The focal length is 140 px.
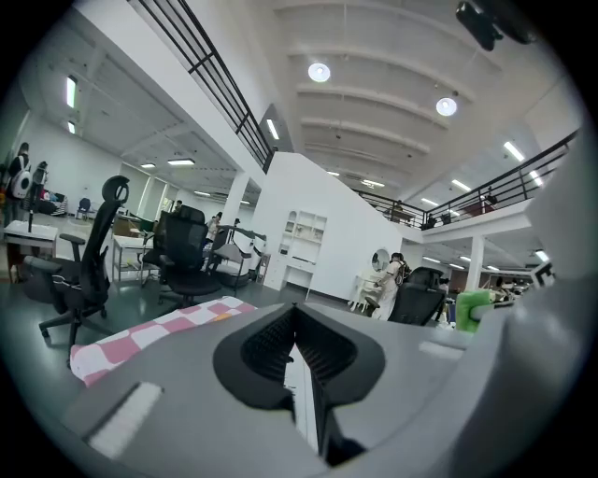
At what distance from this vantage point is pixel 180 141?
7.489 ft

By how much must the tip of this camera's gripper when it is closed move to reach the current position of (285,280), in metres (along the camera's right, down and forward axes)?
(-0.216, 1.007, 3.090)

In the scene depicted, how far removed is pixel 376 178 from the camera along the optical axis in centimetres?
696.0

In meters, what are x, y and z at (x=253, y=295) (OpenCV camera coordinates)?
(-0.715, 1.061, 2.312)

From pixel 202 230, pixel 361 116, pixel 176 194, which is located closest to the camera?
pixel 202 230

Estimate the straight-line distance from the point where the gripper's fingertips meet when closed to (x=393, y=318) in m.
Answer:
1.279

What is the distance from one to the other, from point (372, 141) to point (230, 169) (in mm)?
5674

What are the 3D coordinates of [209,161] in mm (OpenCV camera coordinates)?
(-2303, -2014, 3234)

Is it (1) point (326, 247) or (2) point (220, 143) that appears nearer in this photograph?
(2) point (220, 143)

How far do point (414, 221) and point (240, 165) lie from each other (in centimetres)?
621.8

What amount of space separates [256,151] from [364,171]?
6003mm

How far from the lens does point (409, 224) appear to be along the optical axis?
183.25 inches

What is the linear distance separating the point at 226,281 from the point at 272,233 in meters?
1.679

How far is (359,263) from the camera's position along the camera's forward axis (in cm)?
314.7

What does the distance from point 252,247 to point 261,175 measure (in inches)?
82.60

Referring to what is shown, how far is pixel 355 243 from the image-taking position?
3200 mm

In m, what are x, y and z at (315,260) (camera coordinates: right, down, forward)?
(0.504, 0.611, 3.304)

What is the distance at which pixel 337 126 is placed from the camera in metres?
4.652

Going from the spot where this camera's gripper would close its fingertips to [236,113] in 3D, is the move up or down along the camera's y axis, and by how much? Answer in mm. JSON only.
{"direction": "up", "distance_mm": 2548}

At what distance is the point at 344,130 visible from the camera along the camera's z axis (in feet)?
15.692

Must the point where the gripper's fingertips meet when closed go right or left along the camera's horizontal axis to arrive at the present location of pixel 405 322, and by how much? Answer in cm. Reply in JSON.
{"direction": "right", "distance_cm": 93.6}

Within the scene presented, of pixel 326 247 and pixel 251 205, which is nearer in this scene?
pixel 326 247

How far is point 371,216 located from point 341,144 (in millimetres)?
4403

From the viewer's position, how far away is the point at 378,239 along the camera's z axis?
3.140 meters

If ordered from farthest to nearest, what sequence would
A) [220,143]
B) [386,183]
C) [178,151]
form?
[386,183], [178,151], [220,143]

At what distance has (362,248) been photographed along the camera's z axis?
3.169 meters

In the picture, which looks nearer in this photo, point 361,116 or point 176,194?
point 361,116
